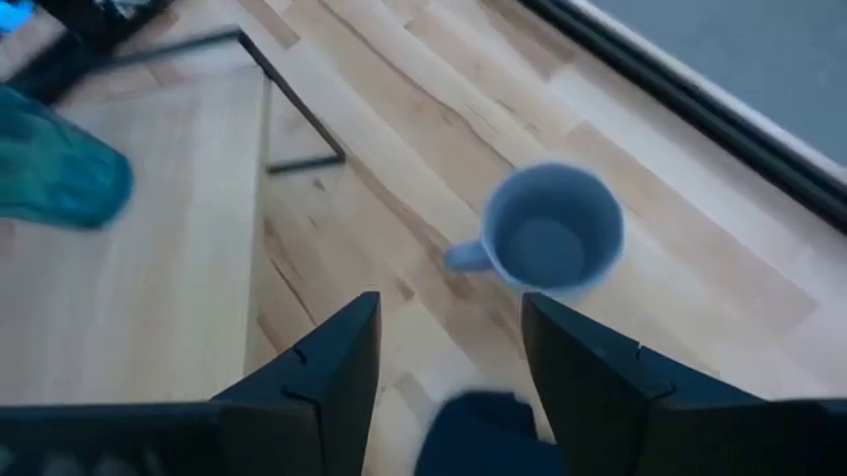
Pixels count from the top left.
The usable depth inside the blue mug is 8.8 cm.
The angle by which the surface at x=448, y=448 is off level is 20 degrees.
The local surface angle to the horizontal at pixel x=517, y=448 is 12 degrees.
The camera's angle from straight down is 21 degrees.
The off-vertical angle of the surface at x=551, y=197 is 4 degrees.
